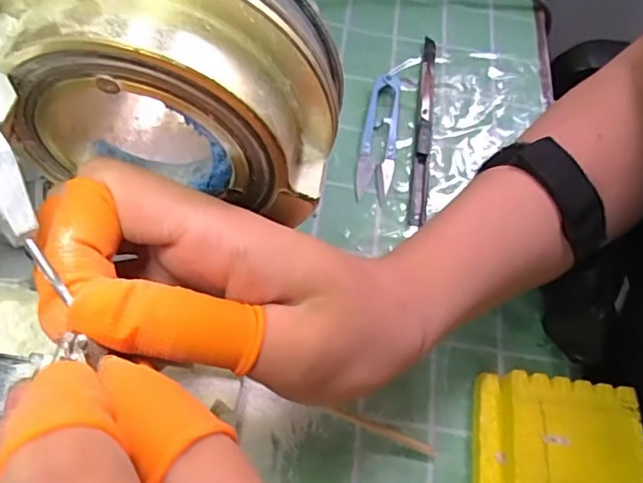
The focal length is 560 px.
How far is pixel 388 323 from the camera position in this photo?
196 mm

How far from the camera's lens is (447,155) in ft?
1.278

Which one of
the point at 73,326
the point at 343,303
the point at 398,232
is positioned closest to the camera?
the point at 73,326

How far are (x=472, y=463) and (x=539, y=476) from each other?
1.36 inches

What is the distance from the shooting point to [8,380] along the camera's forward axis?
17.2cm

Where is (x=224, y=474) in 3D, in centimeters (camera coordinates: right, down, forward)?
(-1.9, 4.6, 11.3)

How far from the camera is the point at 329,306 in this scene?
0.179m

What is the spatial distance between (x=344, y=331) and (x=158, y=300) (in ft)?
0.191

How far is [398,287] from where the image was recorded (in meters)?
0.211

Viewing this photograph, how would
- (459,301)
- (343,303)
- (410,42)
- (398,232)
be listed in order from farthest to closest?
(410,42), (398,232), (459,301), (343,303)

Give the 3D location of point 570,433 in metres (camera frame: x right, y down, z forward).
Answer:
(0.124, 0.095, 0.280)

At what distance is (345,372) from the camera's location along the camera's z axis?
0.602 ft

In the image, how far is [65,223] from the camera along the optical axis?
16.4cm

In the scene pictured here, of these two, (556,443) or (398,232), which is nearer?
(556,443)

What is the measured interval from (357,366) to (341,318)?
1.8cm

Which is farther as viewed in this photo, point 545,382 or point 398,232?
point 398,232

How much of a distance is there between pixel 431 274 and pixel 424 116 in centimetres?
19.6

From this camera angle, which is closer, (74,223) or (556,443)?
(74,223)

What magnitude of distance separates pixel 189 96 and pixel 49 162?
0.238ft

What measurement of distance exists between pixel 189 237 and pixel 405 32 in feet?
1.083

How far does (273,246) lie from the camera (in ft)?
0.581

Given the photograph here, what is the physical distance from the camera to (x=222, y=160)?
0.188m

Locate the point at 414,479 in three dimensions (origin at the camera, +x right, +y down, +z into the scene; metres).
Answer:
(0.047, 0.121, 0.287)
